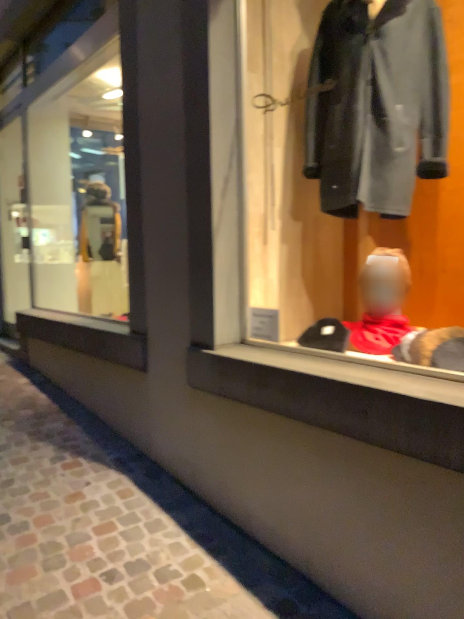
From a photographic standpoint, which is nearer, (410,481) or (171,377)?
(410,481)

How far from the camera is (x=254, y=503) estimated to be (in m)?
2.07

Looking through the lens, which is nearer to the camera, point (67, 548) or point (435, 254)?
point (67, 548)

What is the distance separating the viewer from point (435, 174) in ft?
7.49

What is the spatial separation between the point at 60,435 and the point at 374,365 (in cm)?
201

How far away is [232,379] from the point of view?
6.85ft

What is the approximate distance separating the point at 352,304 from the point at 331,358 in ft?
2.40

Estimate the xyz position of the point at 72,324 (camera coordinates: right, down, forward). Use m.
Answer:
(-1.07, 0.14, 3.52)

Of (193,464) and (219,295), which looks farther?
(193,464)

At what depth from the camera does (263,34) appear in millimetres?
2301

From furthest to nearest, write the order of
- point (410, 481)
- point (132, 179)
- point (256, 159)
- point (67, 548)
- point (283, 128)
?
point (132, 179) → point (283, 128) → point (256, 159) → point (67, 548) → point (410, 481)

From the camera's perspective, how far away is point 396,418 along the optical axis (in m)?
1.47

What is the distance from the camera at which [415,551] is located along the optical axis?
1488mm

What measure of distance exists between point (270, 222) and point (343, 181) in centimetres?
41

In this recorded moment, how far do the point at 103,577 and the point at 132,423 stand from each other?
1.10 metres

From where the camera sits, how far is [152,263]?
2521 millimetres

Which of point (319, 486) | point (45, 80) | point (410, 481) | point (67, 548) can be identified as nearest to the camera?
point (410, 481)

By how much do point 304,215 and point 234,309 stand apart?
0.66 meters

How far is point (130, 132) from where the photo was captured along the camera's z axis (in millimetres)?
2676

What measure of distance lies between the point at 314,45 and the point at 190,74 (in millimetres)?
557

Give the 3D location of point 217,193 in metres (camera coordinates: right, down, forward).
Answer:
(-0.06, -0.45, 2.12)

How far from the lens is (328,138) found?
7.36 feet

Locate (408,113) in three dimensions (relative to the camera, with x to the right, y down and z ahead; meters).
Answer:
(0.72, -0.77, 2.11)
